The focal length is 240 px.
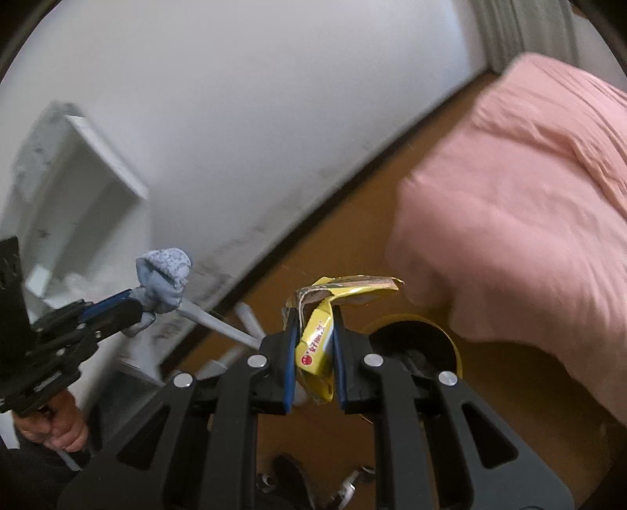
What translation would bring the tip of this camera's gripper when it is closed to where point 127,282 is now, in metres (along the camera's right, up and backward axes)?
(-0.246, 0.003, -0.113)

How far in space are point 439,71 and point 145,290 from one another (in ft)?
6.032

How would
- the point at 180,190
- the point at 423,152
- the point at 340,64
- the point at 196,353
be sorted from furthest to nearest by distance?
the point at 423,152 → the point at 196,353 → the point at 340,64 → the point at 180,190

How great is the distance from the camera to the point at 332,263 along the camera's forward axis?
971 millimetres

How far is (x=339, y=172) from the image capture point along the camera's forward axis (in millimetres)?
1062

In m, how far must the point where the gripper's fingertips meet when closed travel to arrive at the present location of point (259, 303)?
0.935

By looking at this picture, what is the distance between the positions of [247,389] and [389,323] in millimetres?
477

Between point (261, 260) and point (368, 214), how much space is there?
0.512m

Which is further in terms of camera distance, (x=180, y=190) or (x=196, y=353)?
(x=196, y=353)

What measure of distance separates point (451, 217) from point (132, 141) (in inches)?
33.84

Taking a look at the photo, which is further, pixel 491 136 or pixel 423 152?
pixel 423 152

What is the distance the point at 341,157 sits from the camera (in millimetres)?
1026

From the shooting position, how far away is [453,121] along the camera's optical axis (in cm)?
118.3

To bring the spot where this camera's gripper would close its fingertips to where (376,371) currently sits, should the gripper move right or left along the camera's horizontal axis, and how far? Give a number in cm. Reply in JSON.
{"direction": "right", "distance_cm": 2.0}

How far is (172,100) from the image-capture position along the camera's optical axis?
53.1 centimetres

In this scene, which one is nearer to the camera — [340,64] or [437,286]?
[437,286]

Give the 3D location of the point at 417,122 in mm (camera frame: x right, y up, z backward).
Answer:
(613, 804, -1189)

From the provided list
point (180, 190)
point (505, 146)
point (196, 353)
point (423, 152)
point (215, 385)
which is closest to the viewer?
point (215, 385)

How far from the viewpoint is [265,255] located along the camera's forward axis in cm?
104.2

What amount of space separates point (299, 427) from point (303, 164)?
3.224ft

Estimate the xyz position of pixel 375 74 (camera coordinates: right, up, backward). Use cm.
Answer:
(28.7, 87.2, -88.2)

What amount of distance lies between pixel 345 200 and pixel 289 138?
16.87 inches

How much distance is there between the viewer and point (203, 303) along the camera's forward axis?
0.965m

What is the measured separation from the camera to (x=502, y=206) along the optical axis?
0.323 metres

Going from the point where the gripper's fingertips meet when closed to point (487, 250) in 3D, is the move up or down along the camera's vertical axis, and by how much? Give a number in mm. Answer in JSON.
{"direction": "up", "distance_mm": 45}

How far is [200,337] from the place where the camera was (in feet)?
3.345

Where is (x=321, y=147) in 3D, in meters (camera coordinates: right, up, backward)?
(0.025, 0.459, -0.945)
